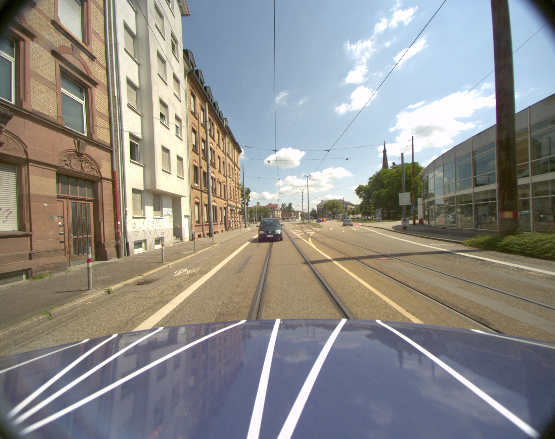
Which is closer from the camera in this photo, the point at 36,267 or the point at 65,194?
the point at 36,267

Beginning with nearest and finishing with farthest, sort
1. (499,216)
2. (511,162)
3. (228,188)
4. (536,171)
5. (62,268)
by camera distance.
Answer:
(62,268) → (499,216) → (536,171) → (511,162) → (228,188)

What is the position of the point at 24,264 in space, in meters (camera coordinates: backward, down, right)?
(-5.52, 1.22, -7.21)

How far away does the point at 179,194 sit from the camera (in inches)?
517

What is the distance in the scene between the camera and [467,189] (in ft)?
60.1

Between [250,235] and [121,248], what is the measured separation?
14298 millimetres

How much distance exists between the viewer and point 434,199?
20.7 metres

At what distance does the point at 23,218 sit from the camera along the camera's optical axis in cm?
559

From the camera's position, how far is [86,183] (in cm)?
761

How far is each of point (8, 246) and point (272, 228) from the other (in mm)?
11096

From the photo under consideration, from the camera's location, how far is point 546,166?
11.7m

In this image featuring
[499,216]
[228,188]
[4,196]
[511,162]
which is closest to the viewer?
[4,196]

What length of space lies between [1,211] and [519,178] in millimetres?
24343

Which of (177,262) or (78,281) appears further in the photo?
(177,262)

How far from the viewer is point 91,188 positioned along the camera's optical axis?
7.89 meters

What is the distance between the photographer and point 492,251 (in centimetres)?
778

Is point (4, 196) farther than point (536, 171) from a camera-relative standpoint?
No

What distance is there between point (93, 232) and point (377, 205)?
7680 cm

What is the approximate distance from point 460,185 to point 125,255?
1030 inches

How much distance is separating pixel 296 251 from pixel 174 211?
398 inches

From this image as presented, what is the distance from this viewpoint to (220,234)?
2277 centimetres

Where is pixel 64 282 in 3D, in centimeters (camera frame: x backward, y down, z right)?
(-579, 180, -638)

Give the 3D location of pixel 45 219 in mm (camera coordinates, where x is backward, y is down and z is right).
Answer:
(-6065, -65, -7248)
